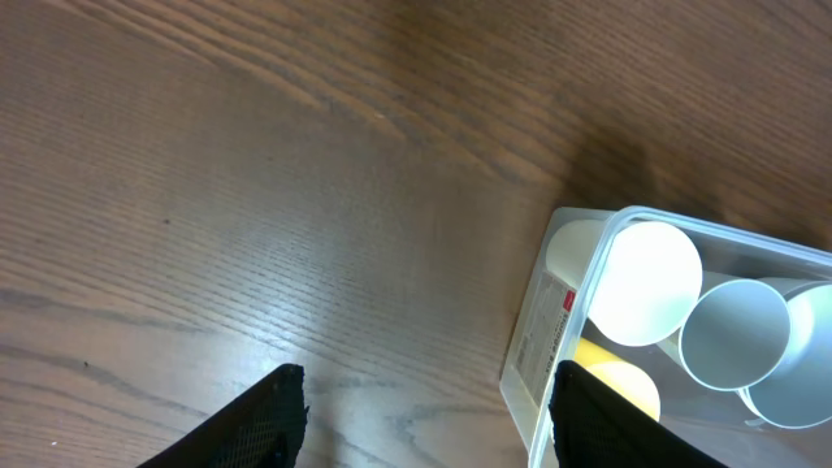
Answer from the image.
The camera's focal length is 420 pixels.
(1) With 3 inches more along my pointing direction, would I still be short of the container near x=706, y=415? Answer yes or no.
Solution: yes
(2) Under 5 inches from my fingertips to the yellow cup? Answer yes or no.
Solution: no
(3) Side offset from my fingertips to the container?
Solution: right: 10.6 inches
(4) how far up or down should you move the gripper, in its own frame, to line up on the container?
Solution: down: 9.9 inches
